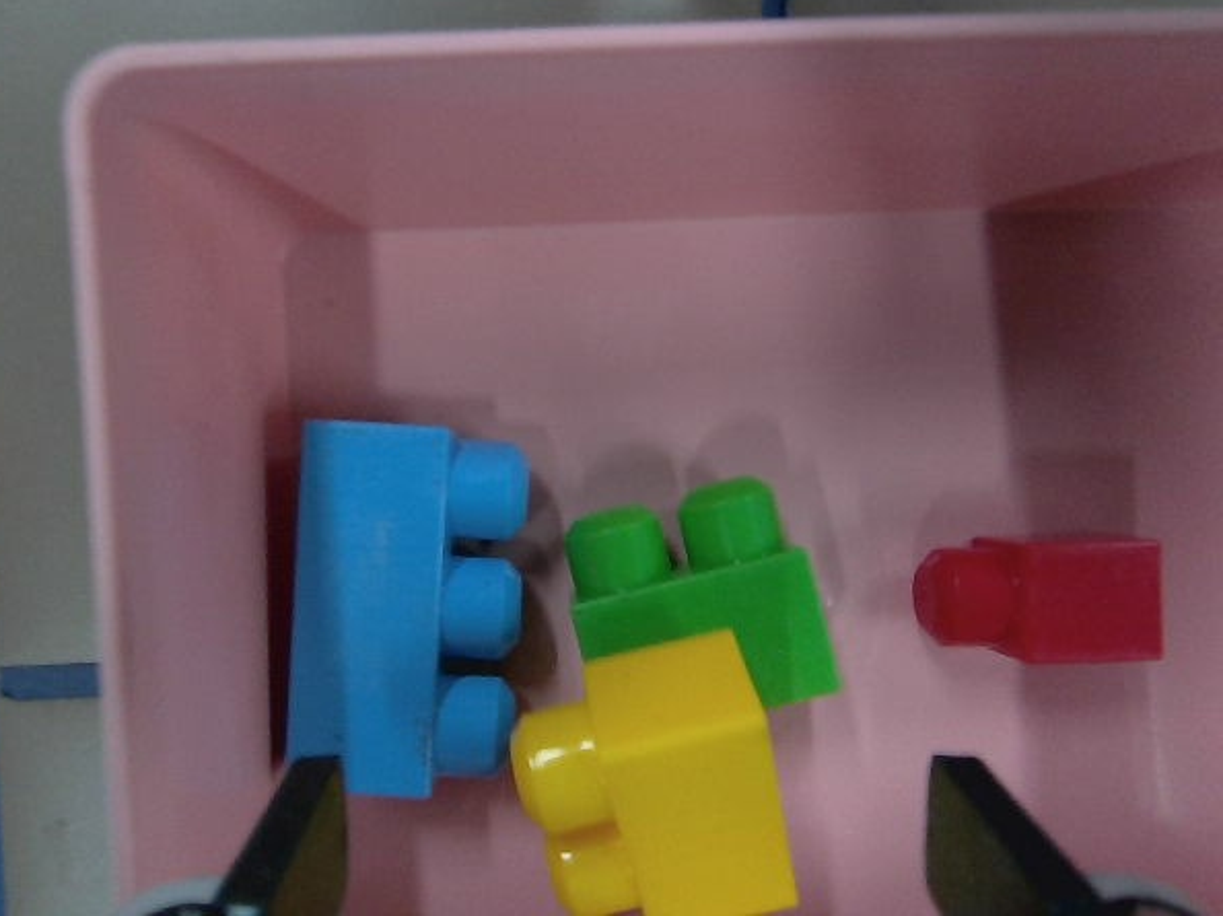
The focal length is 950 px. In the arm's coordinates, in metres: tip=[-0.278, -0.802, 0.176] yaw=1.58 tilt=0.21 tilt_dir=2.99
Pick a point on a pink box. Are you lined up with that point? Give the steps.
Pink box: at (886, 268)
Where the gripper would land: (614, 690)
Offset right in the picture: about 0.092 m
Offset up in the picture: about 0.117 m
Picture right, in the arm's axes = (cos(yaw), sin(yaw)) = (cos(1.58), sin(1.58)) = (-0.009, 1.000)
Picture up, in the arm's axes = (-sin(yaw), cos(yaw)) = (-1.000, -0.009)
Move = offset right * picture right + offset up * picture up = 0.092 * (-0.009, 1.000) + 0.117 * (-1.000, -0.009) = (-0.118, 0.091) m
Target = tip + move = (-0.278, -0.802) + (-0.118, 0.091) = (-0.396, -0.711) m
Distance to move = sqrt((-0.118)^2 + 0.091^2) = 0.149 m
Lined up (within 0.02 m)? 0.149 >= 0.02, so no
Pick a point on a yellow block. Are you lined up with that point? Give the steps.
Yellow block: at (649, 787)
Where the gripper would land: (614, 690)
Offset right in the picture: about 0.008 m
Offset up in the picture: about -0.021 m
Picture right, in the arm's axes = (cos(yaw), sin(yaw)) = (cos(1.58), sin(1.58)) = (-0.009, 1.000)
Picture up, in the arm's axes = (-sin(yaw), cos(yaw)) = (-1.000, -0.009)
Move = offset right * picture right + offset up * picture up = 0.008 * (-0.009, 1.000) + (-0.021) * (-1.000, -0.009) = (0.021, 0.008) m
Target = tip + move = (-0.278, -0.802) + (0.021, 0.008) = (-0.257, -0.794) m
Distance to move = sqrt(0.021^2 + 0.008^2) = 0.022 m
Lined up (within 0.02 m)? 0.022 >= 0.02, so no
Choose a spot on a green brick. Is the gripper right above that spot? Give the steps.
Green brick: at (750, 585)
Where the gripper would land: (614, 690)
Offset right in the picture: about 0.039 m
Offset up in the picture: about 0.023 m
Picture right, in the arm's axes = (cos(yaw), sin(yaw)) = (cos(1.58), sin(1.58)) = (-0.009, 1.000)
Picture up, in the arm's axes = (-sin(yaw), cos(yaw)) = (-1.000, -0.009)
Move = offset right * picture right + offset up * picture up = 0.039 * (-0.009, 1.000) + 0.023 * (-1.000, -0.009) = (-0.023, 0.039) m
Target = tip + move = (-0.278, -0.802) + (-0.023, 0.039) = (-0.301, -0.763) m
Distance to move = sqrt((-0.023)^2 + 0.039^2) = 0.045 m
Lined up (within 0.02 m)? 0.045 >= 0.02, so no
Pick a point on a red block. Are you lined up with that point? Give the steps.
Red block: at (1032, 597)
Where the gripper would land: (614, 690)
Offset right in the picture: about 0.116 m
Offset up in the picture: about 0.017 m
Picture right, in the arm's axes = (cos(yaw), sin(yaw)) = (cos(1.58), sin(1.58)) = (-0.009, 1.000)
Picture up, in the arm's axes = (-sin(yaw), cos(yaw)) = (-1.000, -0.009)
Move = offset right * picture right + offset up * picture up = 0.116 * (-0.009, 1.000) + 0.017 * (-1.000, -0.009) = (-0.018, 0.116) m
Target = tip + move = (-0.278, -0.802) + (-0.018, 0.116) = (-0.296, -0.686) m
Distance to move = sqrt((-0.018)^2 + 0.116^2) = 0.117 m
Lined up (within 0.02 m)? 0.117 >= 0.02, so no
